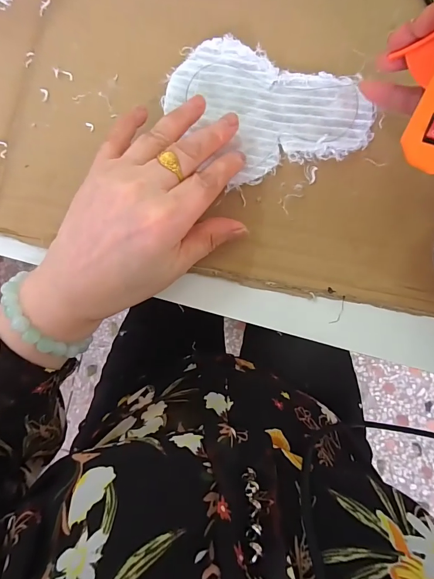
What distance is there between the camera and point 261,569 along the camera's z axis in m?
0.183

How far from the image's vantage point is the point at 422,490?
0.965 metres

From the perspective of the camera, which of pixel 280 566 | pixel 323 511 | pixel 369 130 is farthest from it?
pixel 369 130

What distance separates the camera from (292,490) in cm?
22.9

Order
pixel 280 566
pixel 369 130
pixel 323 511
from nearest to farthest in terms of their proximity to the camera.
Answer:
pixel 280 566 → pixel 323 511 → pixel 369 130

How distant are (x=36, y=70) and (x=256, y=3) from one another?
181 millimetres

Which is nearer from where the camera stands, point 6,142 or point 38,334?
point 38,334

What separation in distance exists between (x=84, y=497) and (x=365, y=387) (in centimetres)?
94.2

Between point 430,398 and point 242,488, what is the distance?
3.151ft

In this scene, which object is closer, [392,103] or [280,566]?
[280,566]

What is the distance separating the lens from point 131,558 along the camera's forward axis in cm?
16.1

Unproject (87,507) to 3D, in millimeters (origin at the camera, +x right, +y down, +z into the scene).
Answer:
(-63, 106, 184)

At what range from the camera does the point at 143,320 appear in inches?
19.33

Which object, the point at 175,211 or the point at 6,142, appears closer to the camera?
the point at 175,211

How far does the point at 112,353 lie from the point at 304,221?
1.177ft

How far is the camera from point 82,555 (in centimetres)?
16.3

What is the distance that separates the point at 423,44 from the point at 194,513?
0.272m

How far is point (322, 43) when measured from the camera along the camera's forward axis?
249 mm

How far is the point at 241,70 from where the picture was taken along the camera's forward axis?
0.245 meters

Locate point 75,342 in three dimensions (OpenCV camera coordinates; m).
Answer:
(-0.092, 0.033, 0.234)

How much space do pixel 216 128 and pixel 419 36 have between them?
0.119 meters

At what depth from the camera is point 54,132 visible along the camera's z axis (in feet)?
0.873

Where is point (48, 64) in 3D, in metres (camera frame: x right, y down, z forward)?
(-0.133, -0.178, 0.268)
